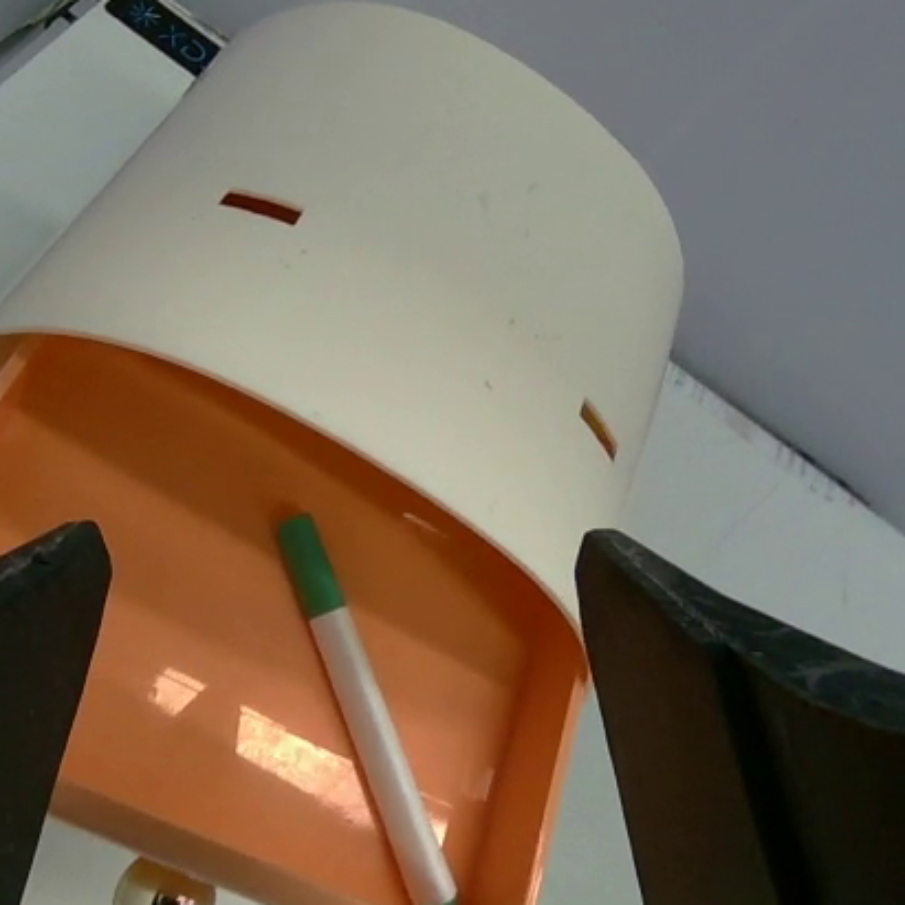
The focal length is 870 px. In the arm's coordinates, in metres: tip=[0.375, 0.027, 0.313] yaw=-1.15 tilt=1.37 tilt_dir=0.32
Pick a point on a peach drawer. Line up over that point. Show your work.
Peach drawer: at (205, 760)
Spot straight below the gripper: (181, 670)
Error right in the image ~ 0.009 m
Error up in the image ~ -0.023 m
Image right, in the arm's axes = (cos(yaw), sin(yaw)) = (cos(-1.15), sin(-1.15)) = (0.408, -0.913)
Image up, in the arm's axes = (-sin(yaw), cos(yaw)) = (0.913, 0.408)
Move = error right * image right + error up * image up = 0.009 * (0.408, -0.913) + (-0.023) * (0.913, 0.408) = (-0.017, -0.018) m
New position = tip + move = (0.375, 0.027) + (-0.017, -0.018) = (0.358, 0.009) m
Distance to move = sqrt((-0.017)**2 + (-0.018)**2) = 0.025 m
Lined up already (within 0.02 m)? 0.025 >= 0.02, so no
